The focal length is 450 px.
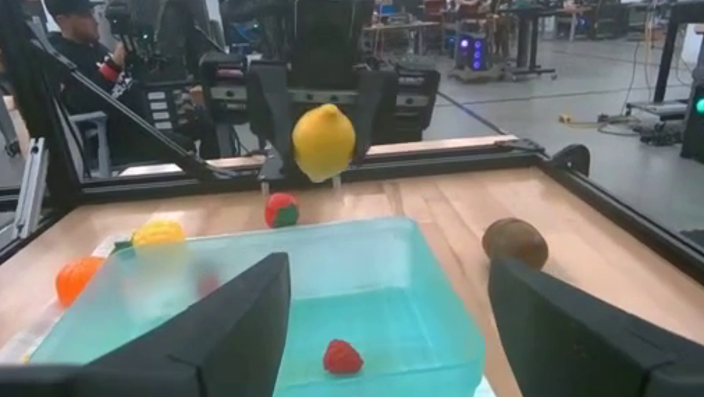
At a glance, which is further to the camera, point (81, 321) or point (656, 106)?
point (656, 106)

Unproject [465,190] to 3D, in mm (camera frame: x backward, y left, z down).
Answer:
(-638, -160, -11)

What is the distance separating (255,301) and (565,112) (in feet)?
15.635

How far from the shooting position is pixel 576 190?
0.587m

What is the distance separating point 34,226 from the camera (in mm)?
602

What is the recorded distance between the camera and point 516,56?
17.864 ft

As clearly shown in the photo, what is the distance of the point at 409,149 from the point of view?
80.4 centimetres

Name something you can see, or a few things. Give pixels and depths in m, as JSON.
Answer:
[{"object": "table", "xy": [450, 315], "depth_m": 0.295}]

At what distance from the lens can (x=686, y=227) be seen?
2244 mm

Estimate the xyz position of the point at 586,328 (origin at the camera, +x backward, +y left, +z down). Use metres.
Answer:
(-0.070, -0.037, 0.020)

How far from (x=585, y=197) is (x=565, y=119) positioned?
3891 millimetres

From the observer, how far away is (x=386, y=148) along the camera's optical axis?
0.832 m

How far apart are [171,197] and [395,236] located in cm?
43.0

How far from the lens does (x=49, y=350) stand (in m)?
0.263

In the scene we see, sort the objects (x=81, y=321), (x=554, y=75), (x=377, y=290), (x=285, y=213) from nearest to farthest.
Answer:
(x=81, y=321) < (x=377, y=290) < (x=285, y=213) < (x=554, y=75)

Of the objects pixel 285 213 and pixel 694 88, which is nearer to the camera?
pixel 285 213

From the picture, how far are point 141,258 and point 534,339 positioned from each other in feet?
1.195

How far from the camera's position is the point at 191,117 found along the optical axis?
2.037 metres
